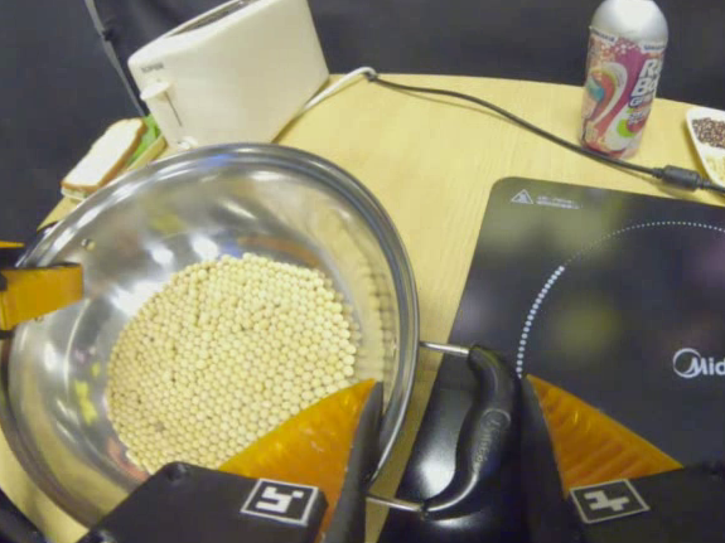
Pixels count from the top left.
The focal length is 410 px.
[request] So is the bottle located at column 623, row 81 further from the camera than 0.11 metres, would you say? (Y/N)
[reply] Y
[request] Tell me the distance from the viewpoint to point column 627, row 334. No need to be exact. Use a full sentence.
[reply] The z-distance from the camera to point column 627, row 334 is 0.16 metres.
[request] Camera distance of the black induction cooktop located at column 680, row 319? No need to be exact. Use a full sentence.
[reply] From the viewpoint of this photo, the black induction cooktop located at column 680, row 319 is 0.16 metres away.
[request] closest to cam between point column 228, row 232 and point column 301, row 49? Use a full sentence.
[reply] Of the two, point column 228, row 232 and point column 301, row 49, the one nearest the camera is point column 228, row 232.
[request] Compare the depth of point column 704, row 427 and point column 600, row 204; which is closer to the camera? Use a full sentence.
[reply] Comparing point column 704, row 427 and point column 600, row 204, the smaller distance from the camera belongs to point column 704, row 427.
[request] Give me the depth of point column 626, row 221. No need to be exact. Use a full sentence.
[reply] Relative to the camera, point column 626, row 221 sits at a depth of 0.20 metres.
